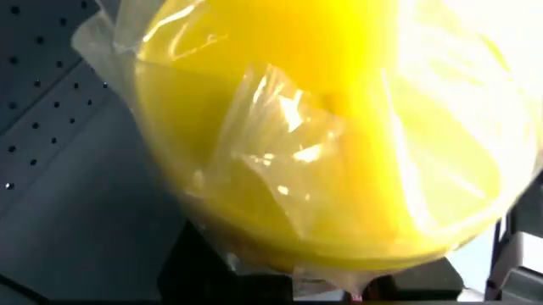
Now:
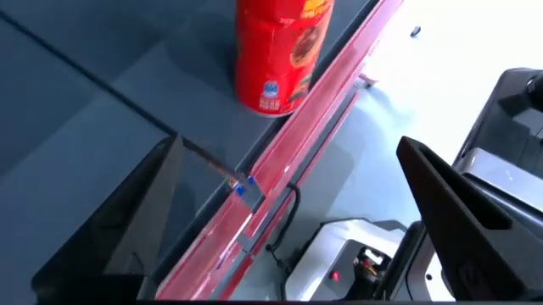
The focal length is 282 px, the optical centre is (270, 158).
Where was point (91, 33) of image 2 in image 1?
[90, 267]
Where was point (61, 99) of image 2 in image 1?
out of view
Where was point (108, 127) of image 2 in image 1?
out of view
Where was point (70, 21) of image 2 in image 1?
[63, 256]
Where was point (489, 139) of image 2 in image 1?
[530, 218]
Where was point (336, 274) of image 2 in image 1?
out of view
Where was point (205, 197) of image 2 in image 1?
out of view
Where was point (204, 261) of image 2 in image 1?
out of view
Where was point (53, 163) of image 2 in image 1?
out of view
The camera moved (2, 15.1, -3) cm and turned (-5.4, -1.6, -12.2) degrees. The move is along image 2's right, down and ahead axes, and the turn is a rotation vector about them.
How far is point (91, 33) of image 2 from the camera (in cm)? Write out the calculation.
Match in image 1: (90, 267)
Lens distortion: small
Without the rotation = (90, 267) rotated by (5.4, 1.6, 12.2) degrees = (90, 199)
Disparity in y = 199 - 33 = 166 px
Pixels from centre = 199 - 158 = 41 px
Depth = (focal length * move down - pixels from centre * move ahead) / disparity = (282 * 15.1 - 41 * (-3)) / 166 = (4258.2 - (-123)) / 166 = 4381.2 / 166 = 26.4 cm
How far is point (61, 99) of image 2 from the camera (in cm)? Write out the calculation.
Match in image 1: out of view, so can't triangulate
Depth by eye: about 23.3 cm
